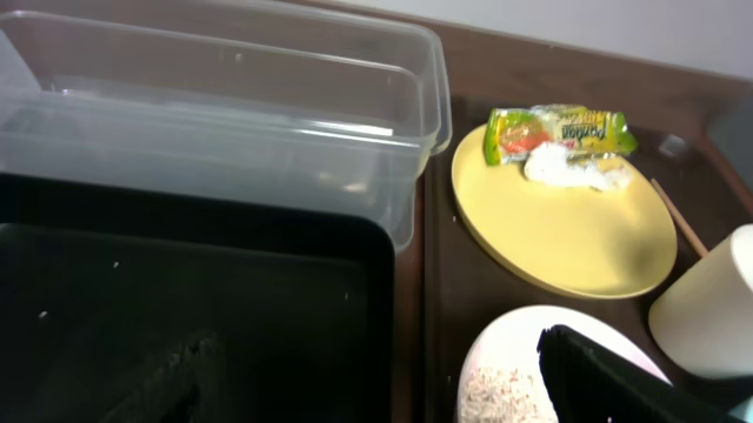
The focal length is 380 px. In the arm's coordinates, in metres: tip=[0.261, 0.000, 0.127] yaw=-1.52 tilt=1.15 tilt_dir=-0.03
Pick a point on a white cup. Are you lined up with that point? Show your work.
White cup: at (701, 311)
Going straight down, the gripper lands: below the picture
Offset right in the picture: about 0.205 m
Offset up in the picture: about 0.062 m
Picture right, in the arm's axes = (cos(yaw), sin(yaw)) = (cos(-1.52), sin(-1.52)) = (0.051, -0.999)
Picture up, in the arm's axes = (-sin(yaw), cos(yaw)) = (0.999, 0.051)
Move = offset right * picture right + offset up * picture up = 0.205 * (0.051, -0.999) + 0.062 * (0.999, 0.051) = (0.072, -0.202) m
Target = tip + move = (0.261, 0.000) + (0.072, -0.202) = (0.333, -0.202) m
Distance to move = sqrt(0.072^2 + (-0.202)^2) = 0.214 m
Lined up (within 0.02 m)? 0.214 >= 0.02, so no
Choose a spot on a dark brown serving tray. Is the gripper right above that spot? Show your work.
Dark brown serving tray: at (474, 291)
Going straight down, the gripper lands: below the picture
Offset right in the picture: about 0.090 m
Offset up in the picture: about 0.091 m
Picture right, in the arm's axes = (cos(yaw), sin(yaw)) = (cos(-1.52), sin(-1.52)) = (0.051, -0.999)
Picture up, in the arm's axes = (-sin(yaw), cos(yaw)) = (0.999, 0.051)
Move = offset right * picture right + offset up * picture up = 0.090 * (0.051, -0.999) + 0.091 * (0.999, 0.051) = (0.095, -0.085) m
Target = tip + move = (0.261, 0.000) + (0.095, -0.085) = (0.356, -0.085) m
Distance to move = sqrt(0.095^2 + (-0.085)^2) = 0.127 m
Lined up (within 0.02 m)? 0.127 >= 0.02, so no
